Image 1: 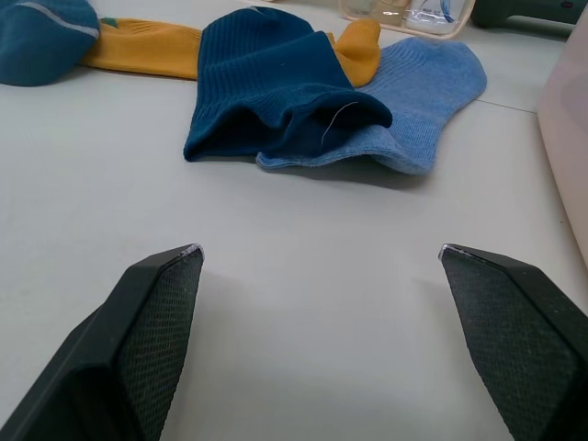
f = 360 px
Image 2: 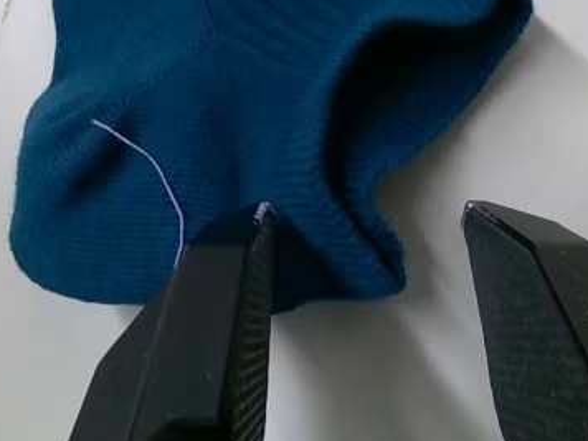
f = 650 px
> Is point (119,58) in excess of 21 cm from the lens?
No.
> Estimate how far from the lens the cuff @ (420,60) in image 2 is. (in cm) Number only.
10.4
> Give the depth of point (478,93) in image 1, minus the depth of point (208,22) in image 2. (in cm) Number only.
11.4
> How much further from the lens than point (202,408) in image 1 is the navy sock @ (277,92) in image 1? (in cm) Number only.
6.5
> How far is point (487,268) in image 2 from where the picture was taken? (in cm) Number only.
9.1
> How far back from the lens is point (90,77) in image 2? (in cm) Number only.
13.3
